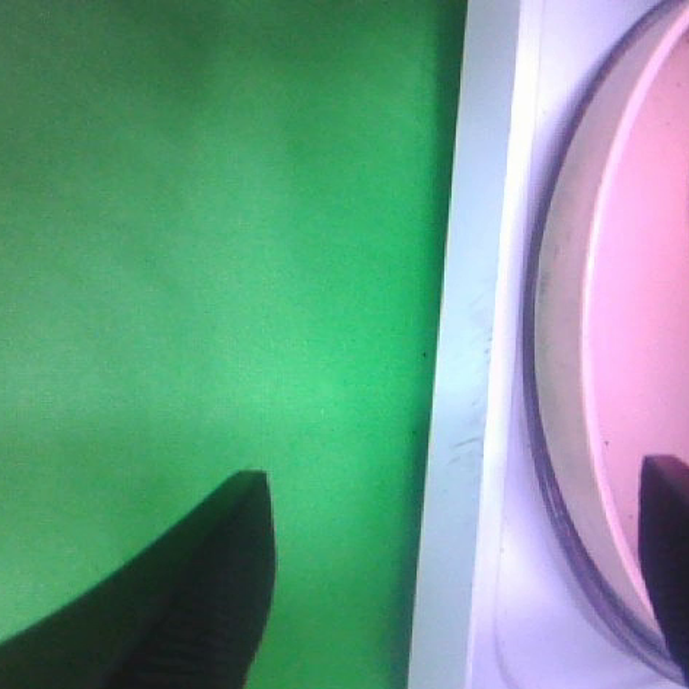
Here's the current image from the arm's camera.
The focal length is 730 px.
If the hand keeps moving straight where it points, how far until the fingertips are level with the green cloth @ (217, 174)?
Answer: Approx. 10.2 centimetres
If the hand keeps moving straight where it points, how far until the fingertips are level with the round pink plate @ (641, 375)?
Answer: Approx. 9.7 centimetres
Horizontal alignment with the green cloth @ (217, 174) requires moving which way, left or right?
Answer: Left
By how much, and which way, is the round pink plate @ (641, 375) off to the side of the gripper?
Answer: 6.0 centimetres right
